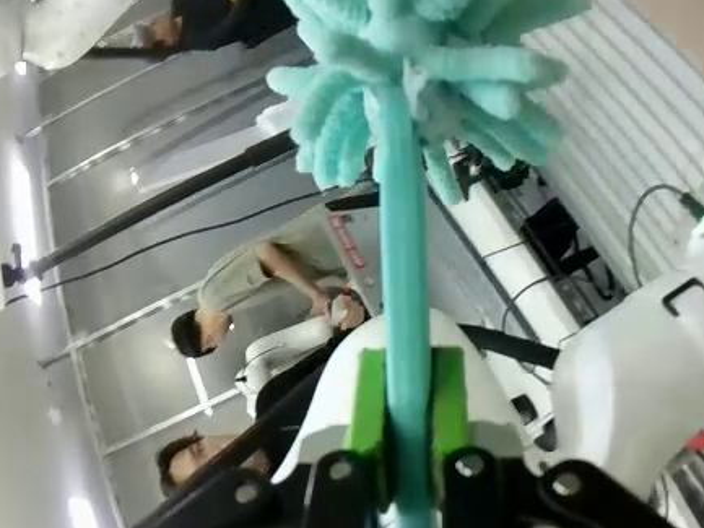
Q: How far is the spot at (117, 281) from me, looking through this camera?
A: 323.3 cm
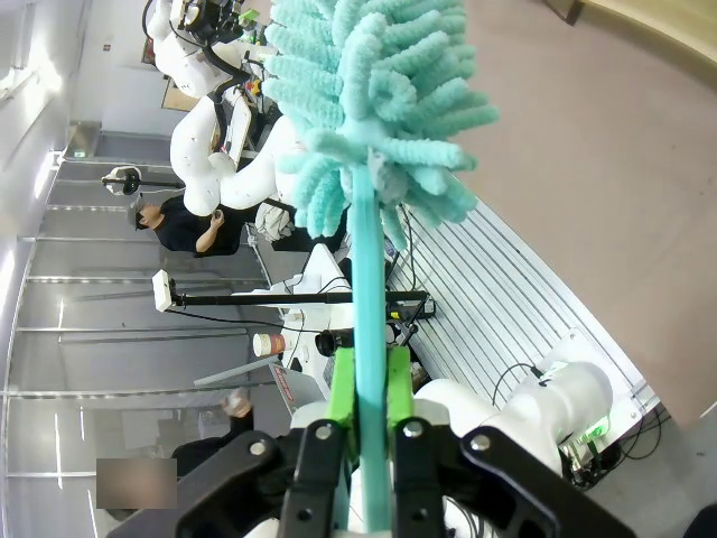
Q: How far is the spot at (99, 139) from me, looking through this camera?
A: 480.9 cm
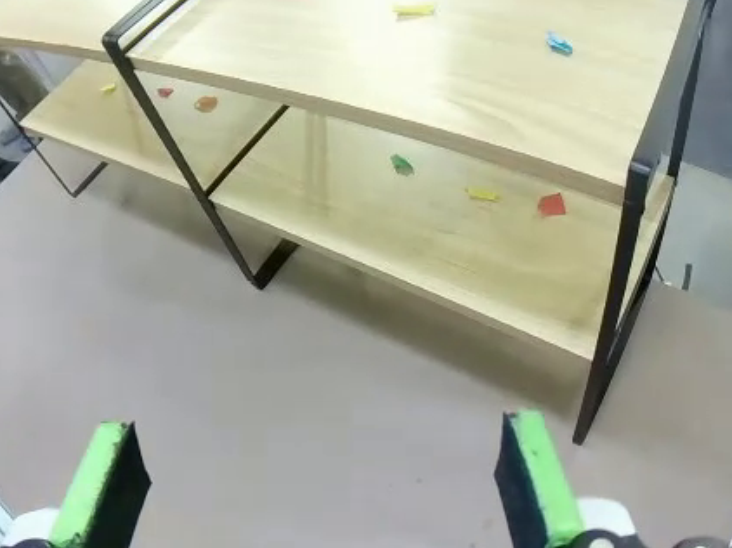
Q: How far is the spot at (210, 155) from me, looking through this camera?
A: 64.1 cm
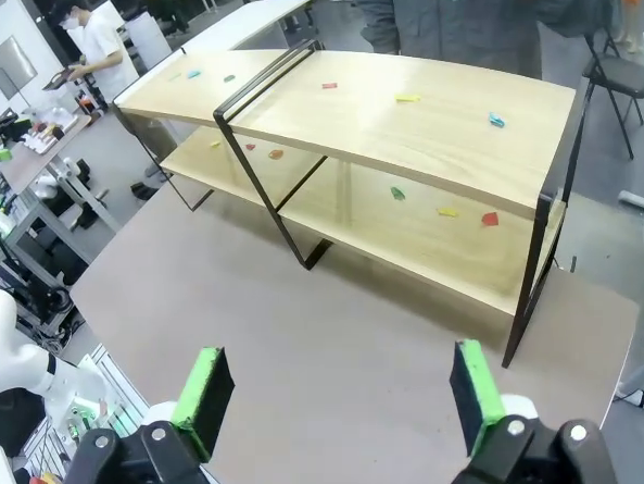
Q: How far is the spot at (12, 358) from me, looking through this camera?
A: 62.7 cm
